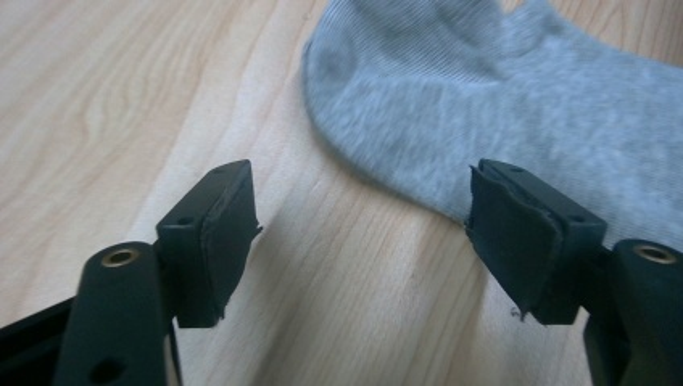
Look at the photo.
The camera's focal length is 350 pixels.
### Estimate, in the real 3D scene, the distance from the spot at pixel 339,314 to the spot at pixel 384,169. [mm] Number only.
45

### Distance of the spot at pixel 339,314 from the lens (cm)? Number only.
10

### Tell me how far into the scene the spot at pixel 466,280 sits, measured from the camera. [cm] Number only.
10

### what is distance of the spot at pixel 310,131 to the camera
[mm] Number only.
123

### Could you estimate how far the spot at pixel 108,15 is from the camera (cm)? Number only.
15

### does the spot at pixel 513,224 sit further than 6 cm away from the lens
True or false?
True.

